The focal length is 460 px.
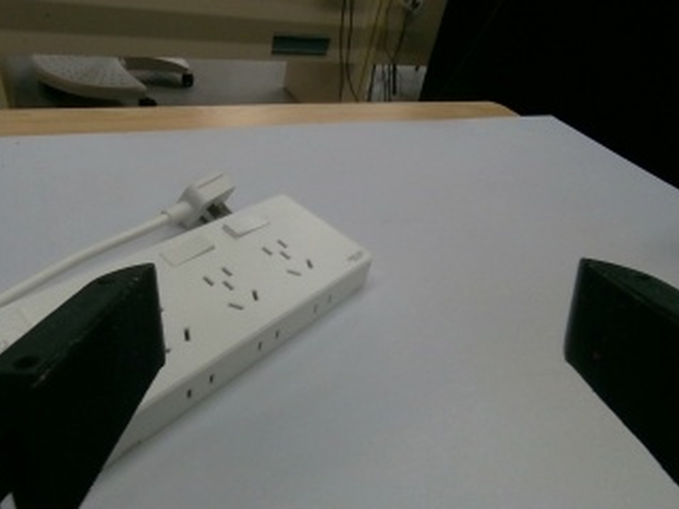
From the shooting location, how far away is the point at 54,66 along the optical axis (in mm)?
1623

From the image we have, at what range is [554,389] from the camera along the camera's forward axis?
0.917 ft

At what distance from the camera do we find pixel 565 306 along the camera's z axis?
34.4cm

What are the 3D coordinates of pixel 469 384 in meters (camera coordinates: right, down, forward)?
(0.074, 0.075, 0.267)

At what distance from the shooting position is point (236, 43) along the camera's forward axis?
4.661 ft

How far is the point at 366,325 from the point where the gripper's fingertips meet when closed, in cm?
17.5

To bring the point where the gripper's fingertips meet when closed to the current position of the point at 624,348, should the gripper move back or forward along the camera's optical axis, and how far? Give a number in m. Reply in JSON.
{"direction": "back", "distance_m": 0.030}

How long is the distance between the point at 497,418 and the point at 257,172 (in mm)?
262

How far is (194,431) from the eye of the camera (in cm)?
20.9

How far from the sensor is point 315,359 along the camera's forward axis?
0.256 meters

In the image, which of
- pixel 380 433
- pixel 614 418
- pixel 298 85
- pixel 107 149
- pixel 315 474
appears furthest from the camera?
pixel 298 85

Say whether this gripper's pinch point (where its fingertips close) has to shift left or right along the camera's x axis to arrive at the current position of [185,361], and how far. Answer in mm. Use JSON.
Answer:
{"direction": "left", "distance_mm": 74}

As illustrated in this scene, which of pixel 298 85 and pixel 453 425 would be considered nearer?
pixel 453 425

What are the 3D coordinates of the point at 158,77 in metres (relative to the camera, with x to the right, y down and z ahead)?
(-0.787, -0.769, 1.951)

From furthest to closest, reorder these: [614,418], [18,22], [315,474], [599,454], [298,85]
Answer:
[298,85], [18,22], [614,418], [599,454], [315,474]

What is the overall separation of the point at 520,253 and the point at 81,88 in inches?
67.45

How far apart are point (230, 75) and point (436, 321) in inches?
85.79

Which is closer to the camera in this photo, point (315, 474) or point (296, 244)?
point (315, 474)

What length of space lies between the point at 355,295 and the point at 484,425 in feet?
0.352

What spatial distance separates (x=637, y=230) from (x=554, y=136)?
20.7 centimetres

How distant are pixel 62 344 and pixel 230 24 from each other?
4.986ft

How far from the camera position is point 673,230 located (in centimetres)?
48.4

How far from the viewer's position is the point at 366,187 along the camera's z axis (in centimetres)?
41.3

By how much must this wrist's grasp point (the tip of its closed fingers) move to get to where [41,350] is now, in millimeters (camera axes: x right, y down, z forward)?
(-46, 6, -51)

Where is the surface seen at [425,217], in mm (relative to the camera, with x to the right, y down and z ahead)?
(73, -32, 398)

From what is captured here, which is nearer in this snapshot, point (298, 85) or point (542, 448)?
point (542, 448)

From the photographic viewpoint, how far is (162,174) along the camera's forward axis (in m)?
0.358
